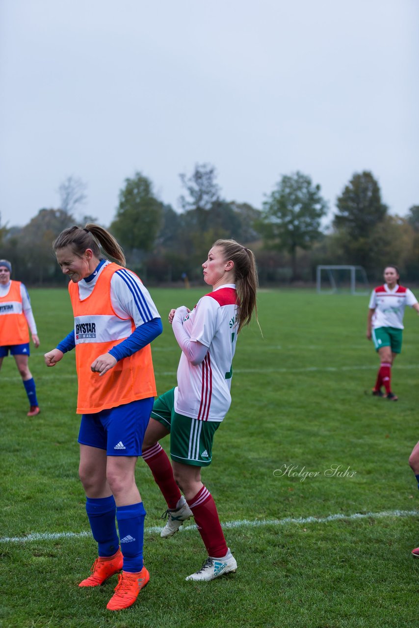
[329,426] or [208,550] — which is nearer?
[208,550]

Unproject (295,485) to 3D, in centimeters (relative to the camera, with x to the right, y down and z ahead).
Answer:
(76, 152, 530)

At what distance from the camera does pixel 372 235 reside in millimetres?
64000

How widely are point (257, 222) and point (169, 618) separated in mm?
70969

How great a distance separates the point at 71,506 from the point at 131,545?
1.60 m

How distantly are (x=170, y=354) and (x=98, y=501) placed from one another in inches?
380

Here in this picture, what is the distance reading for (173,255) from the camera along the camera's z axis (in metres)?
58.5

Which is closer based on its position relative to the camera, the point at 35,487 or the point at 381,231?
the point at 35,487

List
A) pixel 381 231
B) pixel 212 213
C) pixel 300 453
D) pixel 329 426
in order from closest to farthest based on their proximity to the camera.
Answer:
pixel 300 453, pixel 329 426, pixel 381 231, pixel 212 213

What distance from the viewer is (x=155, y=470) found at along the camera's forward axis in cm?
381

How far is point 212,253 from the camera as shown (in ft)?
11.5

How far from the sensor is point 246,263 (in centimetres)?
349

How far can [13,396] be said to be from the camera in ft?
28.1

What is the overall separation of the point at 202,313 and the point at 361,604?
1787mm

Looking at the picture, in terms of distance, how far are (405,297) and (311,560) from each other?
6398 mm

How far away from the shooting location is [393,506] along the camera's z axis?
4828 mm

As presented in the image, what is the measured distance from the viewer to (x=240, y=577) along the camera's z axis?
3.52m

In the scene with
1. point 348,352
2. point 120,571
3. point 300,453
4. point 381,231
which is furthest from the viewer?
point 381,231

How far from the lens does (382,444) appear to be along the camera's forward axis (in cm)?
668

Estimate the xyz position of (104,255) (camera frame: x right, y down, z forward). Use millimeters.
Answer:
(-610, -337, 3469)

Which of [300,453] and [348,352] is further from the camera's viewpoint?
[348,352]

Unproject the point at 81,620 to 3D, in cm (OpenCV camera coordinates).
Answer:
(-63, 150, 293)

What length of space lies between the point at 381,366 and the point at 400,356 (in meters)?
4.80
